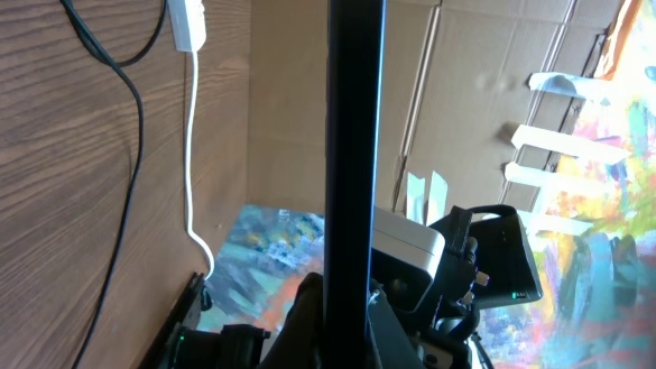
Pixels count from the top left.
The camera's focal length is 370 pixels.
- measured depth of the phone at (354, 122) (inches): 2.5
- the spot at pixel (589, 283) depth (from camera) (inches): 47.5
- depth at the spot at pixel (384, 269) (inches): 6.8
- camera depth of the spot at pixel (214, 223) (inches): 31.2
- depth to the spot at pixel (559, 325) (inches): 50.7
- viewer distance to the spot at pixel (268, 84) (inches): 37.4
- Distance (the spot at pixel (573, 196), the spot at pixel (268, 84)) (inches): 37.0
